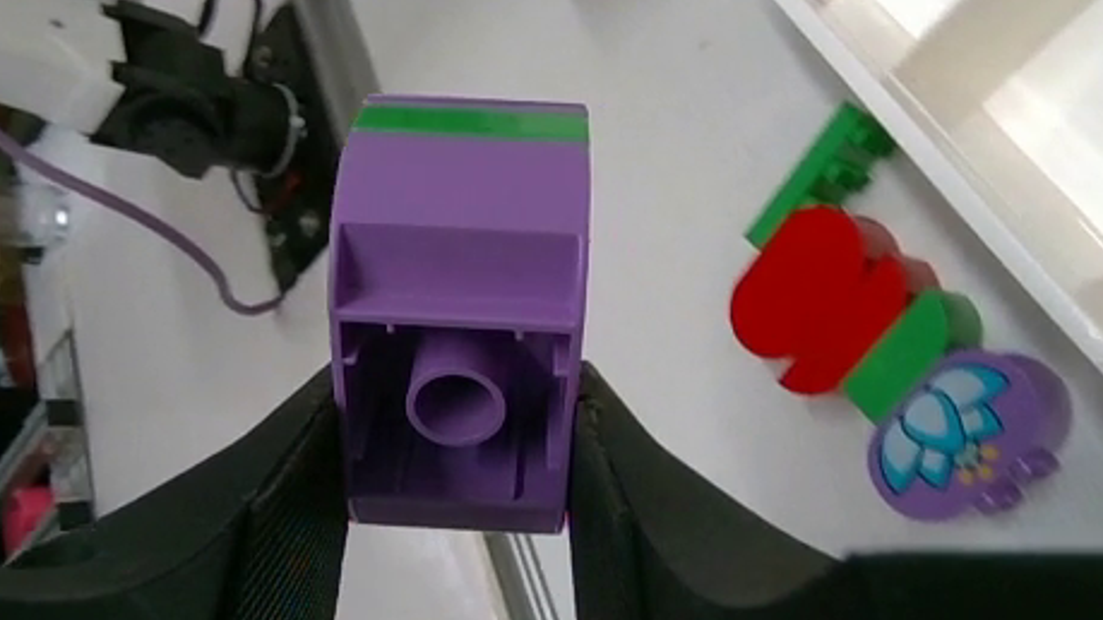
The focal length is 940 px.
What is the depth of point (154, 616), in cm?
6.1
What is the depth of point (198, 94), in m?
0.568
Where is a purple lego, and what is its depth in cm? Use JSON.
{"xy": [462, 195], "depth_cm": 11.8}
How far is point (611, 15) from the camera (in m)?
0.468
